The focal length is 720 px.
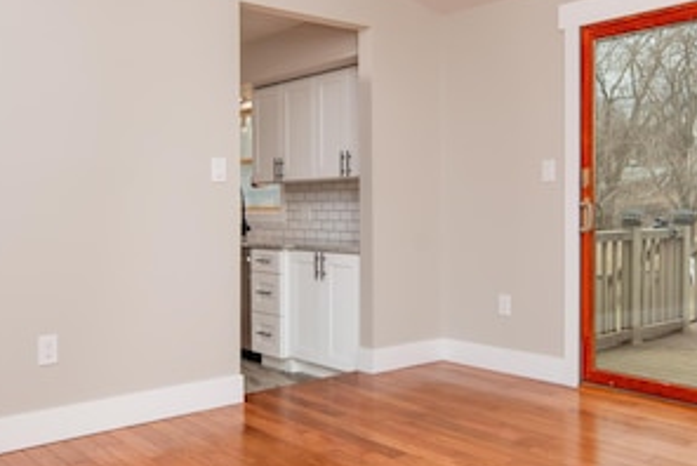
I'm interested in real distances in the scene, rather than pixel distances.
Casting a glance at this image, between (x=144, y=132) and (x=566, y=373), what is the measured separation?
105 inches

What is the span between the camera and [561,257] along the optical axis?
4.14m

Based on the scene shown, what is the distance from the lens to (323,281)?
4.77 m

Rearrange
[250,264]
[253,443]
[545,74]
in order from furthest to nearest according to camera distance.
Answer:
[250,264] → [545,74] → [253,443]

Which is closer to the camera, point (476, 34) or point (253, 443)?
point (253, 443)

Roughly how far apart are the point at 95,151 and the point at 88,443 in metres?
1.32

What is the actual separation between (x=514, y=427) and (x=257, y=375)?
1962mm

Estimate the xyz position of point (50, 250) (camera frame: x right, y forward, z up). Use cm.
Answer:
(-133, 324, -7)

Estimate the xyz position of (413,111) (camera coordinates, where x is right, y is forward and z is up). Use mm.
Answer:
(425, 4640, 794)

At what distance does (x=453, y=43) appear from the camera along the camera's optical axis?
4712 millimetres

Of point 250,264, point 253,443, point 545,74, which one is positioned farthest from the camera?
point 250,264

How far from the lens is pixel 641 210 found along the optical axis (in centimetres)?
387

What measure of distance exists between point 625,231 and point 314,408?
1944mm

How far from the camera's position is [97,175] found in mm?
3357

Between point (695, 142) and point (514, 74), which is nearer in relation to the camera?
point (695, 142)

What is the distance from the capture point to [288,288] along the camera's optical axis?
5.02 metres

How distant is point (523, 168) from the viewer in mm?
4322

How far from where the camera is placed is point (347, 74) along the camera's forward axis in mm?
4871

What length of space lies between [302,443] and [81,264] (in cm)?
129

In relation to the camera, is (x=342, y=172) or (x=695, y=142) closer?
(x=695, y=142)

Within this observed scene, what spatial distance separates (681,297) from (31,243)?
3.20 meters

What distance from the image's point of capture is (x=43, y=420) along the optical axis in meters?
3.23

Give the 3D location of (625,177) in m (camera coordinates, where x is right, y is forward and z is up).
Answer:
(1.53, 3.92, 0.31)
